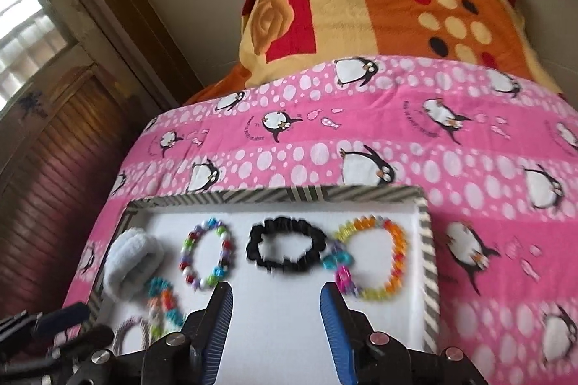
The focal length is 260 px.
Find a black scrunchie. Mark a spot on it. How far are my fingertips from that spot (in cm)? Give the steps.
Where the fingertips would meet: at (274, 295), depth: about 12.9 cm
Black scrunchie: at (282, 224), depth: about 22.4 cm
Ahead = object depth - fingertip depth = 22.4 - 12.9 = 9.5 cm
Right of the fingertips: about 0.8 cm
Down from the fingertips: about -3.6 cm
Total distance = sqrt(ahead^2 + right^2 + down^2) = sqrt(9.5^2 + 0.8^2 + (-3.6)^2) = 10.2 cm
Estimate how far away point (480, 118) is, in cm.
18.7
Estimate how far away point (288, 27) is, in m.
0.30
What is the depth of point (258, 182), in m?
0.27
